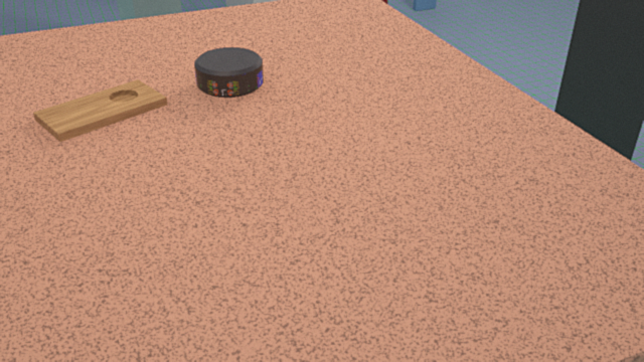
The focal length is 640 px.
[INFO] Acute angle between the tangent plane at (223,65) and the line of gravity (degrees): 90
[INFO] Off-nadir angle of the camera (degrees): 56
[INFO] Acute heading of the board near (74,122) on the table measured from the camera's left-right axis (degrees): 42
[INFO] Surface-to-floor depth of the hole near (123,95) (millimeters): 7
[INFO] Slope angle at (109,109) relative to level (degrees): 0
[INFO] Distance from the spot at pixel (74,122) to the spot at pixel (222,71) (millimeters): 177
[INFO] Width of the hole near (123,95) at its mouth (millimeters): 34
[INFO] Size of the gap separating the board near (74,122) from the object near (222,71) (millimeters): 47
